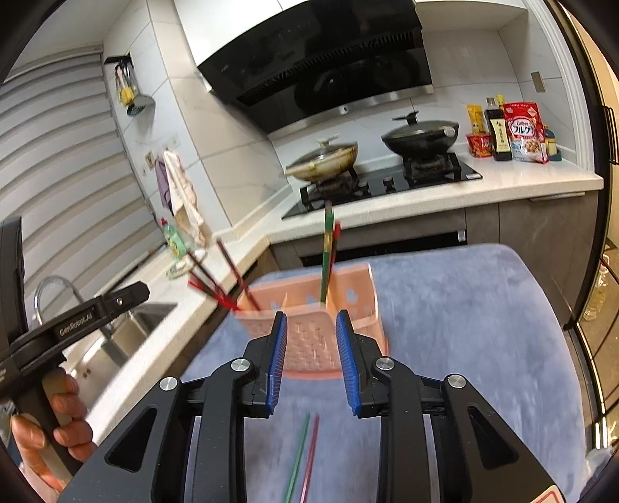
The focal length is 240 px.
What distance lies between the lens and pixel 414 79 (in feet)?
2.508

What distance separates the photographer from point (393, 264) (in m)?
0.524

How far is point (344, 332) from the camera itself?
0.102 metres

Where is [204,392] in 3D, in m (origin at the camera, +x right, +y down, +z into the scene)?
(-0.037, 0.046, 0.068)

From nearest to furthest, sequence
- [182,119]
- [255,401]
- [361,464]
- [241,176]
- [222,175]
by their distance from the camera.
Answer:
[255,401] < [361,464] < [182,119] < [222,175] < [241,176]

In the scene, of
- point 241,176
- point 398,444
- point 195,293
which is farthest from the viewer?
point 241,176

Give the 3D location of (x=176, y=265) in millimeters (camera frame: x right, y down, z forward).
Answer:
(-589, 22, 932)

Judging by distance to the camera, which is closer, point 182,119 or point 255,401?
point 255,401

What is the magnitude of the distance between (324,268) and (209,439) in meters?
0.241

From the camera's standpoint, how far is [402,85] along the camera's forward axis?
80.9 centimetres

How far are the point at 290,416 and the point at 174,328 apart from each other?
370 millimetres

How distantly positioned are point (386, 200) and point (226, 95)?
82.4 cm

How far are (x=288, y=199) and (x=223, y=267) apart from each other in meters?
0.625

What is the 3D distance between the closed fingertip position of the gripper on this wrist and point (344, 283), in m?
0.188

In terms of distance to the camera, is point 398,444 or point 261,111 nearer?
point 398,444

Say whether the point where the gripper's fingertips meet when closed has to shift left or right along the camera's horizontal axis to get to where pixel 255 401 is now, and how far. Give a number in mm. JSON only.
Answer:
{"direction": "left", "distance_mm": 19}

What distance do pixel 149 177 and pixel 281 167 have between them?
72.7 centimetres

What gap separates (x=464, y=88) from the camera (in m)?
0.754

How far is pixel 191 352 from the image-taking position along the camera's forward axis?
51.8 centimetres

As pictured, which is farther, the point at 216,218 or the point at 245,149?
the point at 245,149

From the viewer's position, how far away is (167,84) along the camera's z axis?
2.025ft

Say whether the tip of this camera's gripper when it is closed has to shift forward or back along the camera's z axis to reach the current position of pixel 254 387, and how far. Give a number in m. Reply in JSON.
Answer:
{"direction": "back", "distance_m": 0.058}

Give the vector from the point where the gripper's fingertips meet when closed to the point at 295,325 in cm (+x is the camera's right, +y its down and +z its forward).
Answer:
(-2.0, 4.3, 15.3)

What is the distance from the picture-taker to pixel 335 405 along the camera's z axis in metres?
0.287

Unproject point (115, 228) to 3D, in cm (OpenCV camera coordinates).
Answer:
(-89.2, -14.3, 82.2)

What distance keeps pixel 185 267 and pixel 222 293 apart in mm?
685

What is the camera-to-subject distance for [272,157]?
123.6cm
